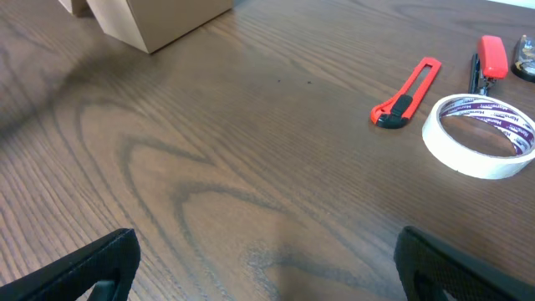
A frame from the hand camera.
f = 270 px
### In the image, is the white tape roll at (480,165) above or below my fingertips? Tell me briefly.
The white tape roll at (480,165) appears above the fingertips in the image.

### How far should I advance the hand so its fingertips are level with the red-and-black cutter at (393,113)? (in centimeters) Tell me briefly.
It's 20.4 cm.

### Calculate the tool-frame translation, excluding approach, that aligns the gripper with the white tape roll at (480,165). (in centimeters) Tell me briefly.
Move the gripper 18.6 cm right and 3.9 cm down.

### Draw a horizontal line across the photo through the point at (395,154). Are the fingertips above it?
No.

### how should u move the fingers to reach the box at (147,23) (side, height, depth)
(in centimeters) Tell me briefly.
Shift 16.9 cm left, 7.5 cm up and 34.8 cm forward.

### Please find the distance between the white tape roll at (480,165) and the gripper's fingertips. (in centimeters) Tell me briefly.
Roughly 23.3 cm.

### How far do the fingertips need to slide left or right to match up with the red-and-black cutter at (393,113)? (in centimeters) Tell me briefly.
It's 13.4 cm right.

